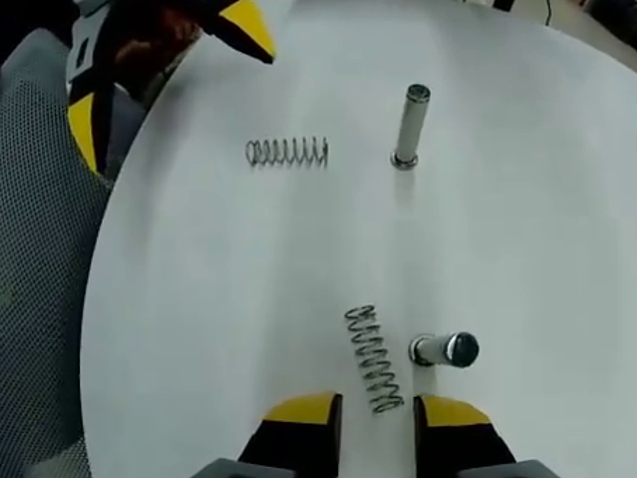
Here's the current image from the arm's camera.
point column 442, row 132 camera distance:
18.3 centimetres
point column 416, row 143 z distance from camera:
15.4 centimetres
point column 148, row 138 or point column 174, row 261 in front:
Point column 174, row 261
